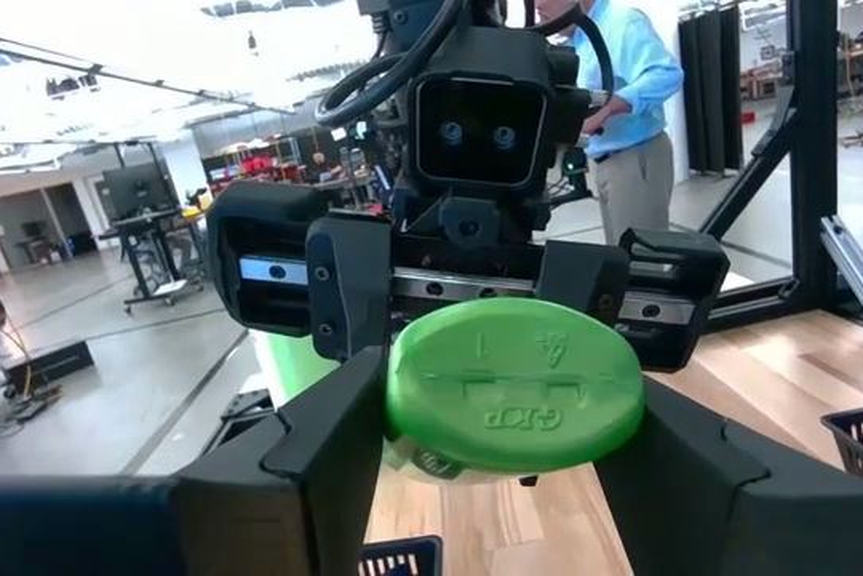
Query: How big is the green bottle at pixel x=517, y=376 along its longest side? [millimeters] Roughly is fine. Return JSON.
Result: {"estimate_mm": 40}
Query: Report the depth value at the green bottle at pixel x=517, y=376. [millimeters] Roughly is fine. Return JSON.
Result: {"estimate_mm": 78}
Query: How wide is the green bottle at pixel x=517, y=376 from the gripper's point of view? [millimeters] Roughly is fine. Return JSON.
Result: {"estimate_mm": 28}
